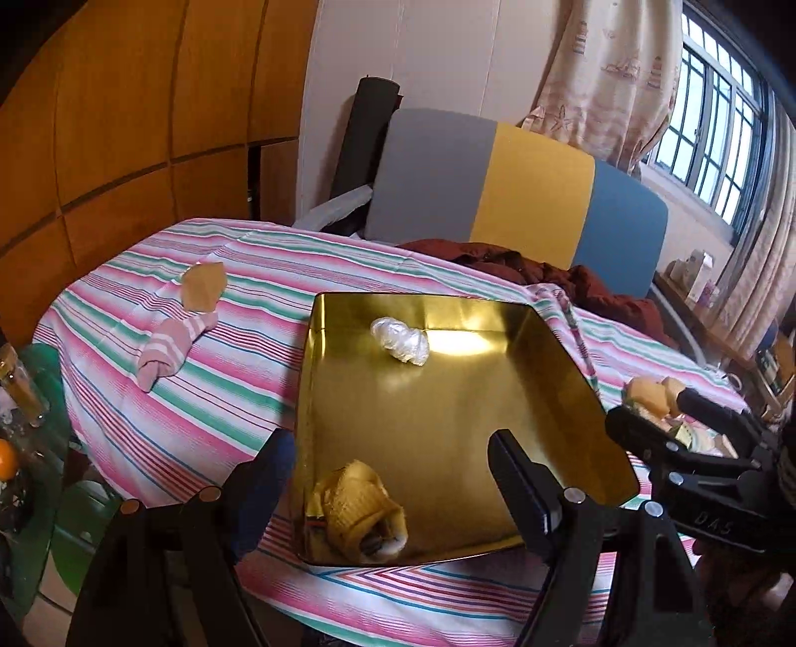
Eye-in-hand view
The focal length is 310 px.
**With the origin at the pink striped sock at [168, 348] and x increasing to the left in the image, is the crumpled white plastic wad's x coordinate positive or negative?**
negative

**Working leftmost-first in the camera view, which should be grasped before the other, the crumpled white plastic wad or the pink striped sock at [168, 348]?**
the pink striped sock

